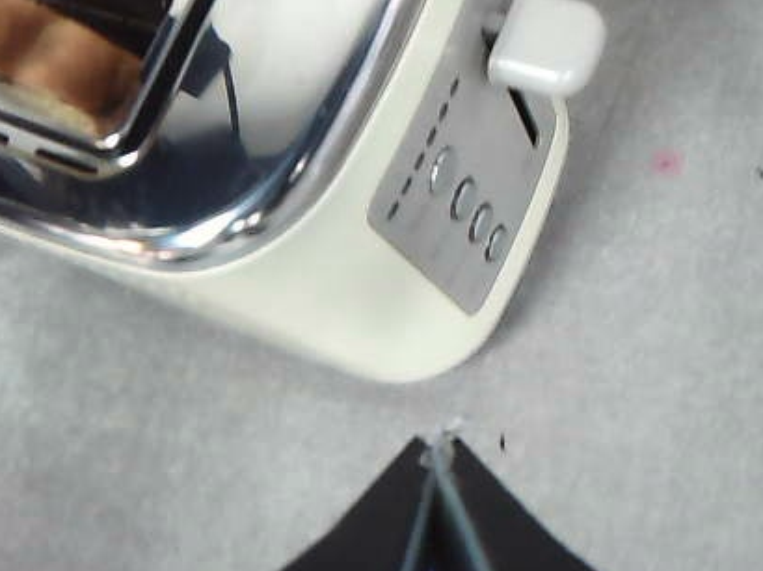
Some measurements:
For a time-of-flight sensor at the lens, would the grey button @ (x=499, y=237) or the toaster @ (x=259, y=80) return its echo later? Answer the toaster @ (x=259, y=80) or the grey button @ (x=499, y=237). The grey button.
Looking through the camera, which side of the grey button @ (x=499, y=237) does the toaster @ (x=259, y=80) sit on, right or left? Left.
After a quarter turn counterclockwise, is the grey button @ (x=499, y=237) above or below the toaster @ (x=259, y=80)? Above.
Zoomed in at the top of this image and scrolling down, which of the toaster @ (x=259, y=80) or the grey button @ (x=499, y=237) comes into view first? The toaster.
